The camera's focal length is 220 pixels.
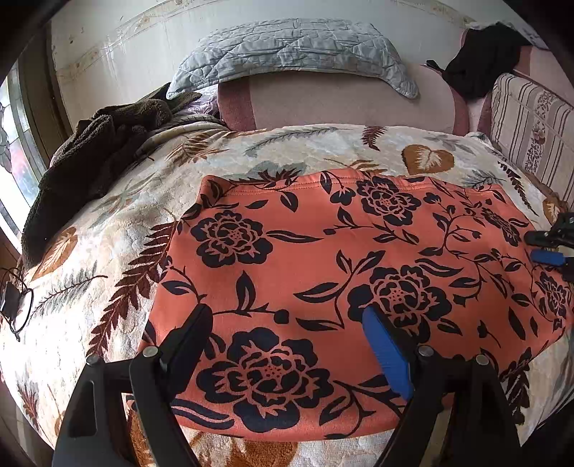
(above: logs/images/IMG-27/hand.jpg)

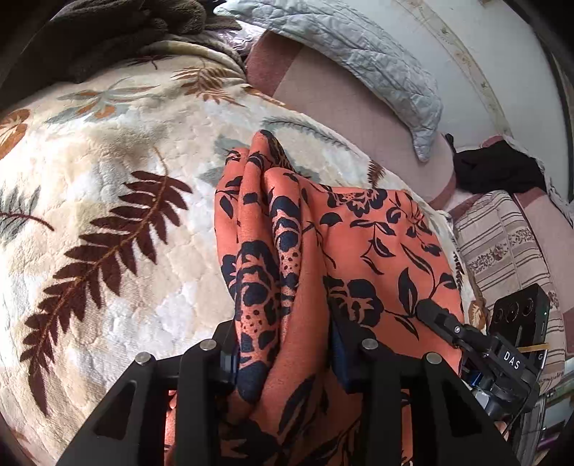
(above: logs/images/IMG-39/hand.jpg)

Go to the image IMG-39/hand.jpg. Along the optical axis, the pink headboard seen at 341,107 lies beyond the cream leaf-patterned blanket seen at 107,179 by 31.1 centimeters.
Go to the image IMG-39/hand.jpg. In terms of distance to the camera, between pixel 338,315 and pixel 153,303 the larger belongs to pixel 153,303.
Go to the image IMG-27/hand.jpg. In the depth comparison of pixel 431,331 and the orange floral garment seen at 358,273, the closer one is pixel 431,331.
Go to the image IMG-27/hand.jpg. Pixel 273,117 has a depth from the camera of 49.3 centimeters.
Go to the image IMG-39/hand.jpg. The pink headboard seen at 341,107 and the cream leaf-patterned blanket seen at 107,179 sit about 49.6 centimeters from each other.
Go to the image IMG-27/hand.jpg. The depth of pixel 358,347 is 11.8 centimeters.
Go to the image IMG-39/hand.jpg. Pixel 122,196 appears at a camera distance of 13.3 centimeters.
